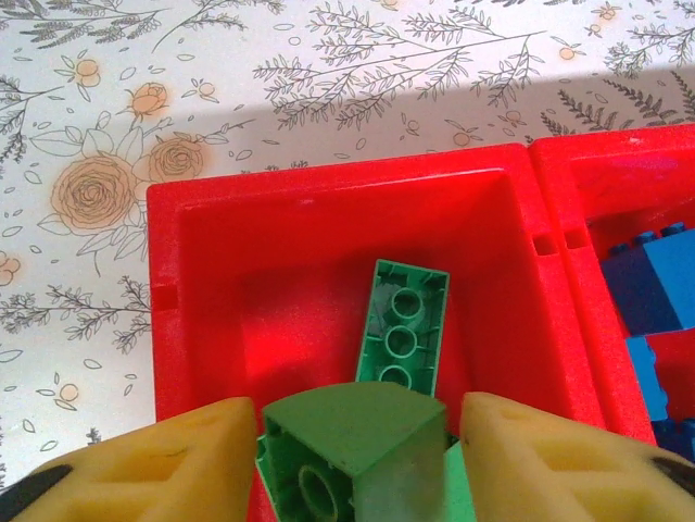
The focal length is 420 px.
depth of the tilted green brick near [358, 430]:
90 millimeters
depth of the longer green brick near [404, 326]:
171 millimeters
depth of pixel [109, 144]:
212 millimeters
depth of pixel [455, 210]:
152 millimeters
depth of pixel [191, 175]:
210 millimeters
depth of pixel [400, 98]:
230 millimeters
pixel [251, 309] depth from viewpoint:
191 millimeters
